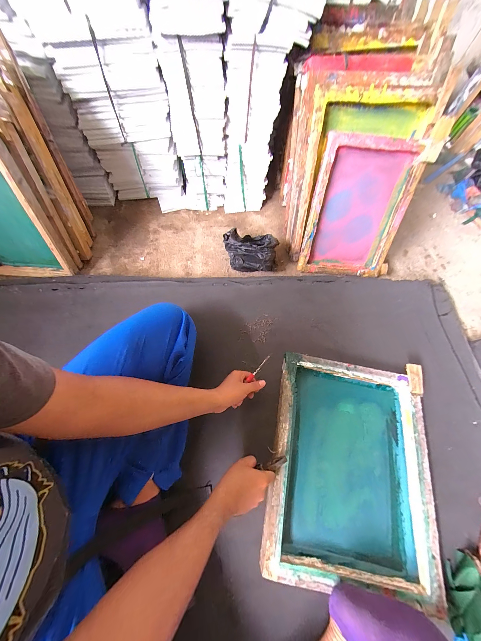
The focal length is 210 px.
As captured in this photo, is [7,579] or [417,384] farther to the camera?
[417,384]

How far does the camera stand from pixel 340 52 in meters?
0.531

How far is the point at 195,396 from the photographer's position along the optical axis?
45.0 centimetres

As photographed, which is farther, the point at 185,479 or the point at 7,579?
the point at 185,479

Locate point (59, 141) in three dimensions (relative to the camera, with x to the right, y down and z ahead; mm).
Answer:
(-573, -565, 674)

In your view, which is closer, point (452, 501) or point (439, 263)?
point (452, 501)

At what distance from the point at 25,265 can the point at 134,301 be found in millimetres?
407

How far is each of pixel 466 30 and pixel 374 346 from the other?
4.222ft

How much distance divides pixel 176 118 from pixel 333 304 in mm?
748

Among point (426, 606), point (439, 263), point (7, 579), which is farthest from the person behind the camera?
point (439, 263)

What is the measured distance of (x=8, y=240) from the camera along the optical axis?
65.2cm

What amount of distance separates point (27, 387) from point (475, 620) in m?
0.860

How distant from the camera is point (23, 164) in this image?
0.531 metres

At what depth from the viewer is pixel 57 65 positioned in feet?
1.732

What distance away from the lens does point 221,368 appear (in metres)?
0.607

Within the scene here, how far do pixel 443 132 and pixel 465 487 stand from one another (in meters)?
0.876

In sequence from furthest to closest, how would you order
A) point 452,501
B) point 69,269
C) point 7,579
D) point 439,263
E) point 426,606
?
point 439,263 → point 69,269 → point 452,501 → point 426,606 → point 7,579

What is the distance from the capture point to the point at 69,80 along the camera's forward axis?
541mm

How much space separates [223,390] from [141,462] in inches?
8.83

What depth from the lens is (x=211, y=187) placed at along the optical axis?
2.660 feet

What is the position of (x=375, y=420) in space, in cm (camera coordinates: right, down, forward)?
(35.5, 26.4, 55.9)

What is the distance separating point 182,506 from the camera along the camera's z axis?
0.463 metres

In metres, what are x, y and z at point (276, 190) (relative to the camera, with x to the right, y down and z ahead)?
(0.154, -0.551, 0.903)
